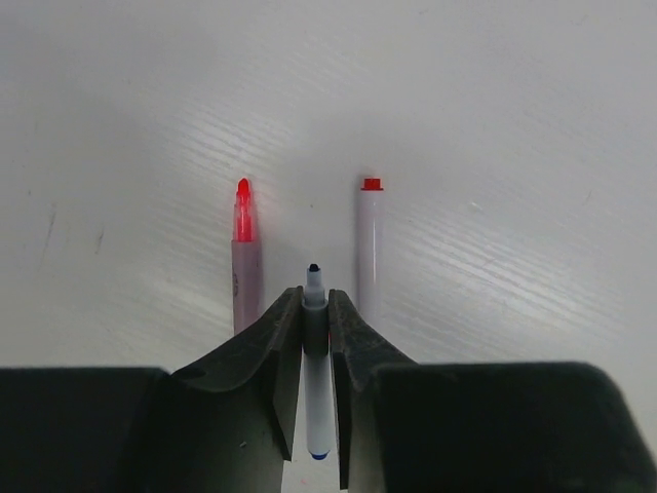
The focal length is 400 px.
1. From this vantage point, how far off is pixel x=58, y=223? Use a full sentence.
The camera sees pixel x=58, y=223 at a depth of 7 inches.
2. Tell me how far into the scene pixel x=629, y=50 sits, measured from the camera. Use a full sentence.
Along the camera's viewing axis, pixel x=629, y=50 is 7 inches out.
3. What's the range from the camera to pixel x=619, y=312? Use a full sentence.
Pixel x=619, y=312 sits 7 inches from the camera.
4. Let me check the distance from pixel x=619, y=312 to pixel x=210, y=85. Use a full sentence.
From pixel x=619, y=312 to pixel x=210, y=85 it is 8 inches.
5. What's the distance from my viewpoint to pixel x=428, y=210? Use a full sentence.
The estimated depth of pixel x=428, y=210 from the camera is 7 inches.
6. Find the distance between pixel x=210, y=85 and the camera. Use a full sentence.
Relative to the camera, pixel x=210, y=85 sits at a depth of 6 inches.
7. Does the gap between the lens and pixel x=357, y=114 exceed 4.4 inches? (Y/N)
Y
